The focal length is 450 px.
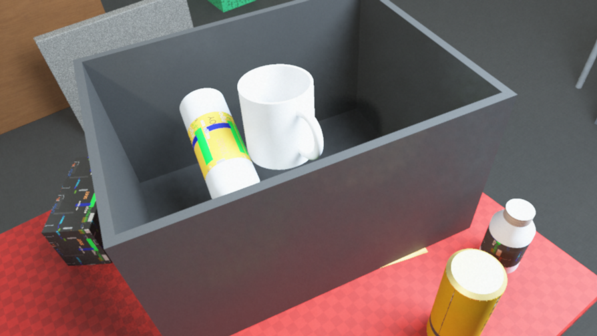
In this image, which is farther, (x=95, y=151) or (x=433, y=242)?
(x=433, y=242)

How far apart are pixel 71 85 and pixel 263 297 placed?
1.845 metres

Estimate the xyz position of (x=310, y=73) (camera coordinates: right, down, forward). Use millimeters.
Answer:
(19, -146, 689)

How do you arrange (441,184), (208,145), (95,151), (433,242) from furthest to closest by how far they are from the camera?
(433,242) > (208,145) > (441,184) > (95,151)

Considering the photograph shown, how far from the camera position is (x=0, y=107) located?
2141 millimetres

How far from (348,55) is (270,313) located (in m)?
0.404

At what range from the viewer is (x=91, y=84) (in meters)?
0.542

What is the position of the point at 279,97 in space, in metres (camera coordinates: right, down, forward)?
(-0.024, -0.088, 0.559)

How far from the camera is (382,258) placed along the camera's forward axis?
0.548m

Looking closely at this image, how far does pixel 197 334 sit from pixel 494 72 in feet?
7.376

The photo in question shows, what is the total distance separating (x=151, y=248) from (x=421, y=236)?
331 mm

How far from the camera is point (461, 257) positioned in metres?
0.415

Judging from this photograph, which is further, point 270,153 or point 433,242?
point 433,242

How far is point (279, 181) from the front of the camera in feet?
1.244

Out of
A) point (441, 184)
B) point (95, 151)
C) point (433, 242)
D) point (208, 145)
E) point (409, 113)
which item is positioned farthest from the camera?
point (409, 113)

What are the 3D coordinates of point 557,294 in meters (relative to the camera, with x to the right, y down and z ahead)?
(0.304, 0.148, 0.525)

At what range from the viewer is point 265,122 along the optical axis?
0.486m

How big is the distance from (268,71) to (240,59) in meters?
0.106

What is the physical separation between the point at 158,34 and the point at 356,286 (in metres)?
1.858

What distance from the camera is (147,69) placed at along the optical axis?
574mm

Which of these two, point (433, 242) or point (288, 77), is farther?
point (433, 242)

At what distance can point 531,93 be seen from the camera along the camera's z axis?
2.175m

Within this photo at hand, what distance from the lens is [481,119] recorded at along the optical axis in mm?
441
